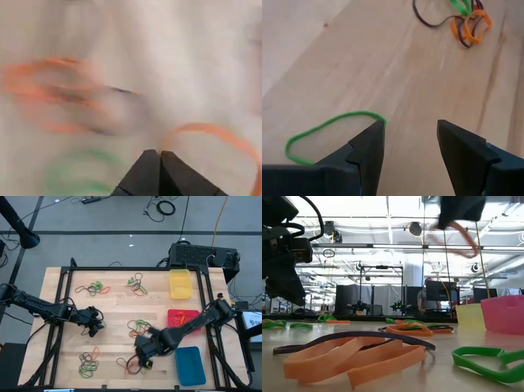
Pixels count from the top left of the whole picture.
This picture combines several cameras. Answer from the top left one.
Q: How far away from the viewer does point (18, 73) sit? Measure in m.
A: 0.250 m
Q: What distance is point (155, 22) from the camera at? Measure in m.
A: 0.238 m
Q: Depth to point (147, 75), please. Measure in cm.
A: 23.6 cm
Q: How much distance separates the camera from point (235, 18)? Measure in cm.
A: 23.0 cm
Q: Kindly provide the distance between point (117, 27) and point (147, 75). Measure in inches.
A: 1.8 in
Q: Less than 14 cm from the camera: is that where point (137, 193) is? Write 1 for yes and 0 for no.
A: 1
